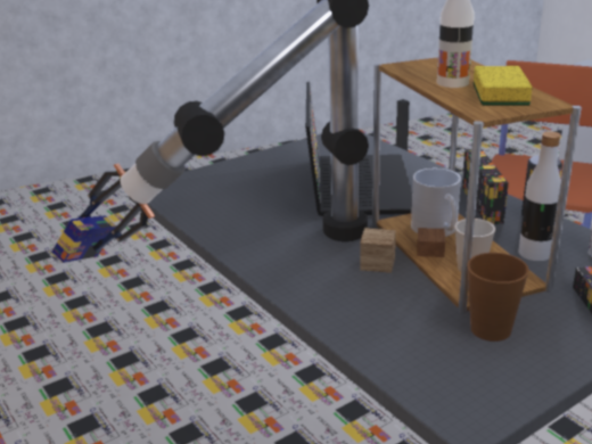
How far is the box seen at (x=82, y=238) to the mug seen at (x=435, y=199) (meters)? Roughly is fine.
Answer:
0.6
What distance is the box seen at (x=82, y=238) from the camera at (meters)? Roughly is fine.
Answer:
1.2
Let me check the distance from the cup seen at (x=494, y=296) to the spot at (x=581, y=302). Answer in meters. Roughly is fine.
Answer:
0.2
